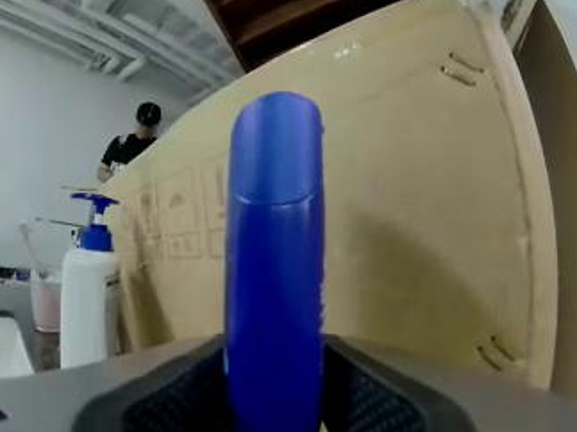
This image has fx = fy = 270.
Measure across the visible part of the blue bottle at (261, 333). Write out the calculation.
Real size ≈ 2.8 cm
Opposite edges: (225, 333), (322, 333)
Apparent size = 322 - 225 = 97 px
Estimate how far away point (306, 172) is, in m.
0.074
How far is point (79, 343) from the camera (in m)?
0.192
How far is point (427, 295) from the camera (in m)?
0.104
